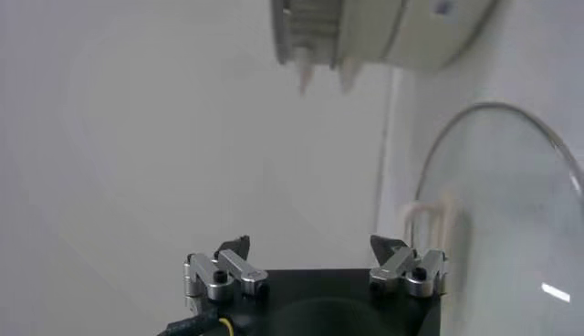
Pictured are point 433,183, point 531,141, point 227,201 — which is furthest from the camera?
point 227,201

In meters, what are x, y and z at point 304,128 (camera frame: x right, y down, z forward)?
(0.022, -0.097, 0.689)

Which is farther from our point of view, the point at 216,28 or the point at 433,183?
the point at 216,28

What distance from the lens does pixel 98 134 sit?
28.47 inches

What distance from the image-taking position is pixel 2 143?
0.742 metres

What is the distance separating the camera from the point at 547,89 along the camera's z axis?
0.218m

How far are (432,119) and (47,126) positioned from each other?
864 millimetres

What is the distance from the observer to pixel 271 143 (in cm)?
69.5

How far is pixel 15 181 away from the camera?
2.446 ft

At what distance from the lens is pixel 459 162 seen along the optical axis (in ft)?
1.091

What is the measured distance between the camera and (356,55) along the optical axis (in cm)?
35.2

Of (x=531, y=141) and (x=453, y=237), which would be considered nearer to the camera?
(x=531, y=141)

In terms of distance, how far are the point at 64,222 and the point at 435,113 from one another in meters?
0.866

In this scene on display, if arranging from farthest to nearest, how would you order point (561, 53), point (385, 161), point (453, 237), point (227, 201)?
point (227, 201), point (385, 161), point (453, 237), point (561, 53)

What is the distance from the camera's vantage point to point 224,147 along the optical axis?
70.1cm

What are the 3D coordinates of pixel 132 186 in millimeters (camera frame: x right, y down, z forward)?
(-393, 38, 723)

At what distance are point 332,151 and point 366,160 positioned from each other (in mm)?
80

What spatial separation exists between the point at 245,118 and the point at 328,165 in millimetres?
221

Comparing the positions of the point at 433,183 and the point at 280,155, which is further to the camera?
the point at 280,155

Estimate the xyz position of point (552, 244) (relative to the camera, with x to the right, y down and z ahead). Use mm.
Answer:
(175, 50, 202)

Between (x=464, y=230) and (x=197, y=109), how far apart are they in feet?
1.955

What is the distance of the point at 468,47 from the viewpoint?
334 millimetres

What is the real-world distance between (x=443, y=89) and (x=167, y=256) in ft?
2.257
